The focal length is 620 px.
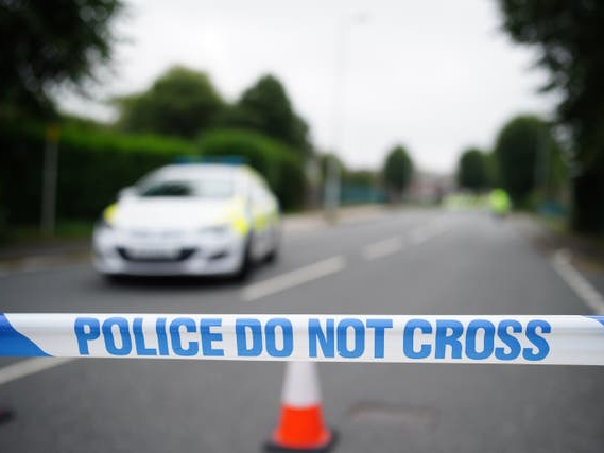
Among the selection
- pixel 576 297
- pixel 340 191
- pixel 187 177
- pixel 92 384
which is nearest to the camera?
pixel 92 384

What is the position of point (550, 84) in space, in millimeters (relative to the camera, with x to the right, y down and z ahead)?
(7324, -4195, 18085)

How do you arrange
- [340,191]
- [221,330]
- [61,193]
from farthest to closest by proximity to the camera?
1. [340,191]
2. [61,193]
3. [221,330]

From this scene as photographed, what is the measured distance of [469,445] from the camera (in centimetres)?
334

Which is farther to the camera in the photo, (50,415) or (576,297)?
(576,297)

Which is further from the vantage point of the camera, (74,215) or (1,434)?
(74,215)

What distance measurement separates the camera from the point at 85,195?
17631mm

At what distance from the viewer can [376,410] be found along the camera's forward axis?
154 inches

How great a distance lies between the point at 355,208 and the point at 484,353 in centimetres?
5088

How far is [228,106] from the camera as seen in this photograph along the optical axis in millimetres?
58050

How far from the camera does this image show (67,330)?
222 centimetres

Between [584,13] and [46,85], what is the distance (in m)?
12.5

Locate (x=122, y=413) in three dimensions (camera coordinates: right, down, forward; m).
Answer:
(-1.09, 1.13, 3.78)

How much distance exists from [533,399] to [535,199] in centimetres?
5579

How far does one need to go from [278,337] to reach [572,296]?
7280mm

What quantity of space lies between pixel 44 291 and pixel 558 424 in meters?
6.32

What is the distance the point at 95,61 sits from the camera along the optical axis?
42.7 feet

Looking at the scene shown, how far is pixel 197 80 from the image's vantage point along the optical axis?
200 ft

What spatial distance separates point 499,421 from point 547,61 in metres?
16.4

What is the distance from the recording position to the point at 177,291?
8000mm

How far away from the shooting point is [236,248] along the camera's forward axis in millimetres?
8515

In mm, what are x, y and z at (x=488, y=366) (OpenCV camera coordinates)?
(1515, 1137, 4986)

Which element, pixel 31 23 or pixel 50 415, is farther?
pixel 31 23
